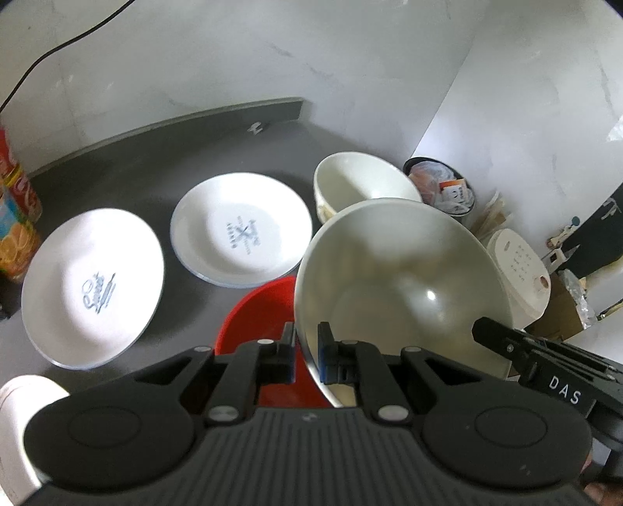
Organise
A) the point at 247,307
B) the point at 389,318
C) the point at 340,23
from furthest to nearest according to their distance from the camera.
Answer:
the point at 340,23
the point at 247,307
the point at 389,318

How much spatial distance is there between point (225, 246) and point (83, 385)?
25.7 centimetres

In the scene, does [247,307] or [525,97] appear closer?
[247,307]

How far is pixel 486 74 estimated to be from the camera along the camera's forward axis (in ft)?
2.02

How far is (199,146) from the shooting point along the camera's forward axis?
465mm

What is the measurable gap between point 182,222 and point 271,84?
1.060 feet

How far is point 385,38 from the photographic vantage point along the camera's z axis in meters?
0.49

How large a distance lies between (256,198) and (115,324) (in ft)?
0.84

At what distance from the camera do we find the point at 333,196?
433mm

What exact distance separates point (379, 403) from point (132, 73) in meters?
0.48

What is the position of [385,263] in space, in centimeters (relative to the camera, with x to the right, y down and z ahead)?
(5.8, 0.5, 21.1)

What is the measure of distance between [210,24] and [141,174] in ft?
0.87

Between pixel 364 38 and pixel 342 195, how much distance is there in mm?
365

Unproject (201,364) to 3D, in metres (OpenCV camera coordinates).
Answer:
(-0.032, 0.033, 0.080)

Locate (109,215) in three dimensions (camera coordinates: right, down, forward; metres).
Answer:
(-0.261, -0.054, 0.313)

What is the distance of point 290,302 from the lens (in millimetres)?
290

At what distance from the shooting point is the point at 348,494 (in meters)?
0.04

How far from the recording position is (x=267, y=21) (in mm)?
351

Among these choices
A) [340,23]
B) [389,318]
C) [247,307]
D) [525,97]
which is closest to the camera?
[389,318]

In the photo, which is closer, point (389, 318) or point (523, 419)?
point (523, 419)

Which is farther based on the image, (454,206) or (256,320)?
(454,206)

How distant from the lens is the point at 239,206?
15.75 inches

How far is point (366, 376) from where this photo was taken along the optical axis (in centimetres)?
7.6
